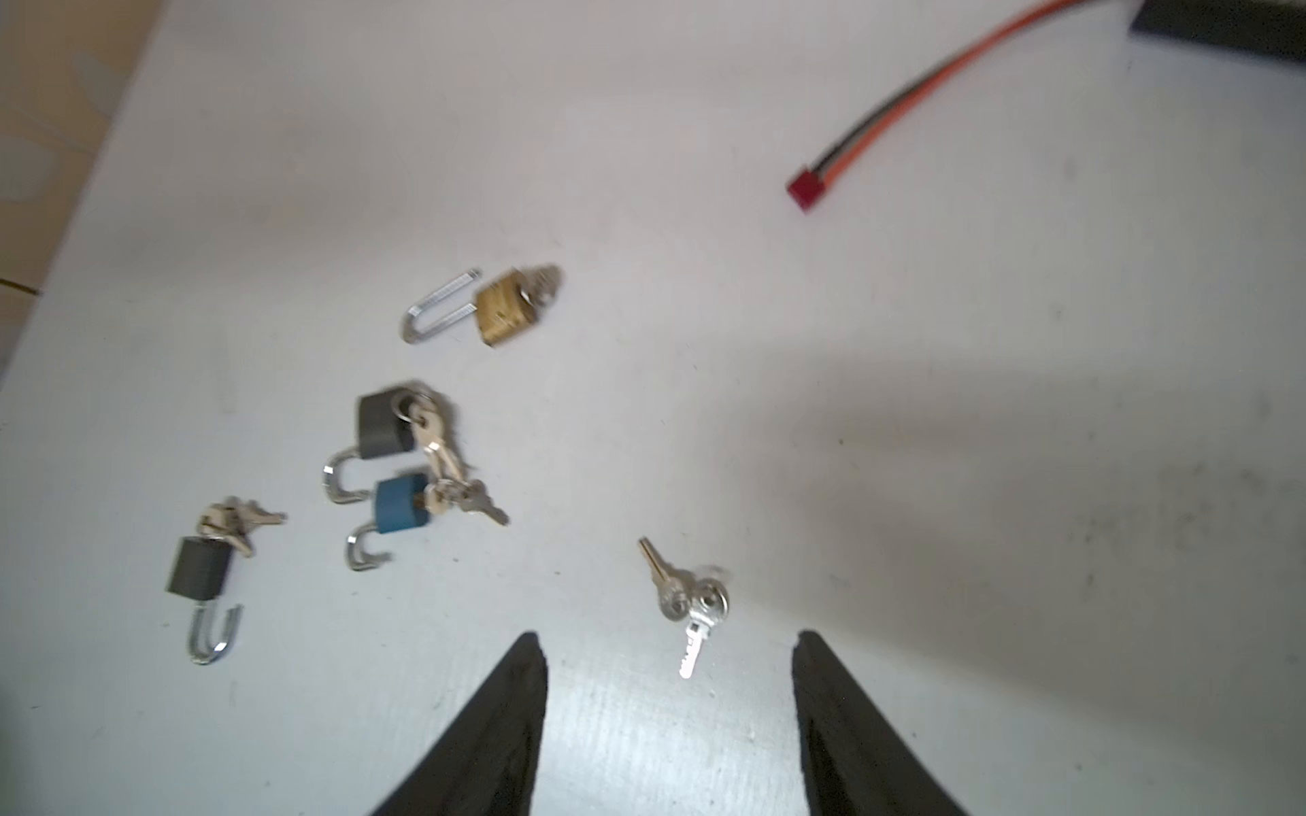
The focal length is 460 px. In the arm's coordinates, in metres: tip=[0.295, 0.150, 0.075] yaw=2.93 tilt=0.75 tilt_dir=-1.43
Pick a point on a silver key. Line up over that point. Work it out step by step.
Silver key: at (709, 604)
Going straight down, the gripper lands at: (732, 591)
Error right in the image ≈ -0.008 m
Error up in the image ≈ -0.005 m
Image right, in the arm's axes = (cos(yaw), sin(yaw)) = (cos(2.93), sin(2.93)) = (-0.978, 0.210)
Image up, in the arm's axes = (-sin(yaw), cos(yaw)) = (-0.210, -0.978)
Move = error right × image right + error up × image up = -0.008 × (-0.978, 0.210) + (-0.005) × (-0.210, -0.978) = (0.009, 0.003) m
Target = tip + move = (0.295, 0.150) + (0.009, 0.003) = (0.304, 0.153) m
Length of the move = √(0.009² + 0.003²) = 0.009 m
Lined up already (within 0.02 m)? 0.009 < 0.02, so yes
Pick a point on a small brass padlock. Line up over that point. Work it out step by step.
Small brass padlock: at (510, 301)
Going straight down, the gripper lands at: (732, 591)
Error right in the image ≈ -0.102 m
Error up in the image ≈ 0.121 m
Image right, in the arm's axes = (cos(yaw), sin(yaw)) = (cos(2.93), sin(2.93)) = (-0.978, 0.210)
Image up, in the arm's axes = (-sin(yaw), cos(yaw)) = (-0.210, -0.978)
Move = error right × image right + error up × image up = -0.102 × (-0.978, 0.210) + 0.121 × (-0.210, -0.978) = (0.074, -0.140) m
Target = tip + move = (0.295, 0.150) + (0.074, -0.140) = (0.369, 0.010) m
Length of the move = √(0.074² + (-0.140)²) = 0.158 m
Lined up already (within 0.02 m)? 0.158 ≥ 0.02, so no
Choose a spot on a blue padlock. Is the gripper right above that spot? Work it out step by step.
Blue padlock: at (401, 511)
Going straight down, the gripper lands at: (732, 591)
Error right in the image ≈ -0.156 m
Error up in the image ≈ 0.028 m
Image right, in the arm's axes = (cos(yaw), sin(yaw)) = (cos(2.93), sin(2.93)) = (-0.978, 0.210)
Image up, in the arm's axes = (-sin(yaw), cos(yaw)) = (-0.210, -0.978)
Move = error right × image right + error up × image up = -0.156 × (-0.978, 0.210) + 0.028 × (-0.210, -0.978) = (0.147, -0.060) m
Target = tip + move = (0.295, 0.150) + (0.147, -0.060) = (0.442, 0.090) m
Length of the move = √(0.147² + (-0.060)²) = 0.159 m
Lined up (within 0.02 m)? 0.159 ≥ 0.02, so no
